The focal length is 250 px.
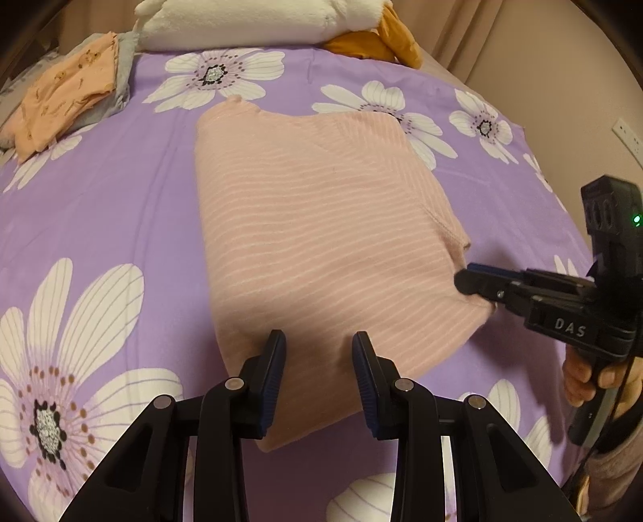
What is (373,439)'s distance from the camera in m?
0.113

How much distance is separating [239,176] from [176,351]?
110mm

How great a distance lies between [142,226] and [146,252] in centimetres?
2.6

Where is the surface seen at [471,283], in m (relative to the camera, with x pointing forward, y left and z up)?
(0.152, -0.106, -0.006)

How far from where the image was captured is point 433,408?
0.064 m

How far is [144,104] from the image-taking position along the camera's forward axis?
9.83 inches

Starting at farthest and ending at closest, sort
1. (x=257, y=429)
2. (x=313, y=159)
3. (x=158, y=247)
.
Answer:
(x=313, y=159) → (x=158, y=247) → (x=257, y=429)

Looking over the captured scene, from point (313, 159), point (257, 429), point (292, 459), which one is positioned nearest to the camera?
point (257, 429)

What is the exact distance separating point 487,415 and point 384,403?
0.116 ft

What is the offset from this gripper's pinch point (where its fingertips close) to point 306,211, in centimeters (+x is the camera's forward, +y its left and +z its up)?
(1.5, 0.8, 7.3)

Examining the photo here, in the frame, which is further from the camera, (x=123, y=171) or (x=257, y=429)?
(x=123, y=171)

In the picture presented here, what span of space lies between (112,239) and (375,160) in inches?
8.52

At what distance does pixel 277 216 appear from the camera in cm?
13.7

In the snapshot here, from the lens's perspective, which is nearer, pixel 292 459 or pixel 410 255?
pixel 292 459

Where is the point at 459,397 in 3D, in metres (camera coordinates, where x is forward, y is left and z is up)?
(0.133, -0.093, -0.082)

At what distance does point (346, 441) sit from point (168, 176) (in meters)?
0.241

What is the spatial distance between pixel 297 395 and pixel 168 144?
0.876 ft

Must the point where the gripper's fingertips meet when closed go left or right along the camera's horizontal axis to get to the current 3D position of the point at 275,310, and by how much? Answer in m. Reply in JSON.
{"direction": "left", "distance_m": 0.022}

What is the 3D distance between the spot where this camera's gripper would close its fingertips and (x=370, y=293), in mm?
37

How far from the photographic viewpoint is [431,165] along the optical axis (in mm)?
271

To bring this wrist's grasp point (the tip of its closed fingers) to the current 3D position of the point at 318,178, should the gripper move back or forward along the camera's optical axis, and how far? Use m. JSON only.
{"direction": "forward", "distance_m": 0.028}

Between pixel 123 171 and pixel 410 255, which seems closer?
pixel 410 255

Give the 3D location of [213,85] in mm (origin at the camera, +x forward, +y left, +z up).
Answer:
(291, 176, 315)

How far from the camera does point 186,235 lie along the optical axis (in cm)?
15.3

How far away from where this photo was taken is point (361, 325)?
12.7cm

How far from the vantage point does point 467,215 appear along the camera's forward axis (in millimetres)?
236

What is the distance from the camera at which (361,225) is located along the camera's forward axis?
0.493ft
